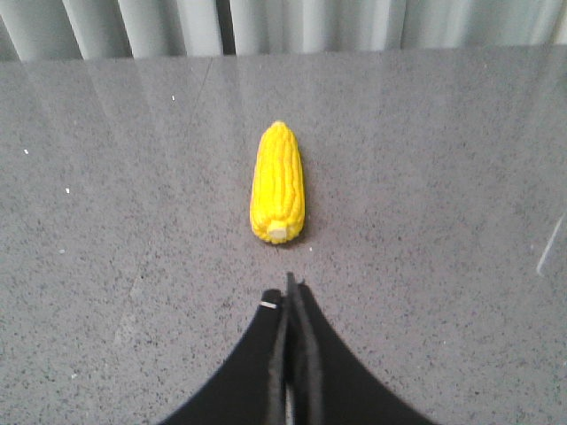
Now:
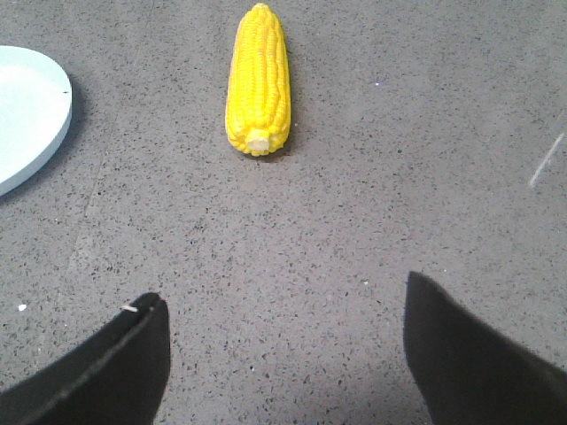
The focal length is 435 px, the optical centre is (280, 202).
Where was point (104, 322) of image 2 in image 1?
[143, 389]
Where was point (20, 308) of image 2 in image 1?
[72, 377]
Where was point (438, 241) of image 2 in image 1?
[437, 316]
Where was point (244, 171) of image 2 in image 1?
[265, 256]
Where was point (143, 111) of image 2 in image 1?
[180, 207]
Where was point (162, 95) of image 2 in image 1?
[196, 194]
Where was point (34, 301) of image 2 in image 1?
[84, 370]
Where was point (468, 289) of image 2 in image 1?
[466, 358]
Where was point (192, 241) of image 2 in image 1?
[221, 317]
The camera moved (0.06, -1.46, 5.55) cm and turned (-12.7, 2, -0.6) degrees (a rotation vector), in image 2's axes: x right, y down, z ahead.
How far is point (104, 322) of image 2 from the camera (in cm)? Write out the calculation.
Match in image 1: (143, 389)
Lens distortion: small
With the camera's turn undone = (143, 389) rotated by (12.7, -2, 0.6) degrees = (134, 283)
Shift in y = 283 - 322 = -39 px
Pixels from centre = 283 - 202 = 81 px
Depth = (focal length × move down - pixels from centre × move ahead) / shift = (435 × (-1.46) - 81 × 5.55) / (-39) = (-635.1 - 449.55) / (-39) = -1084.65 / (-39) = 27.8 cm
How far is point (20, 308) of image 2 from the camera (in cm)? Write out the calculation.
Match in image 1: (72, 377)
Lens distortion: small
With the camera's turn undone = (72, 377) rotated by (12.7, -2, 0.6) degrees = (65, 272)
Shift in x = 65 - 20 = 45 px
Pixels from centre = 65 - 280 = -215 px
Depth = (focal length × move right - pixels from centre × move ahead) / shift = (435 × 0.06 - (-215) × 5.55) / 45 = (26.1 - (-1193.25)) / 45 = 1219.35 / 45 = 27.1 cm
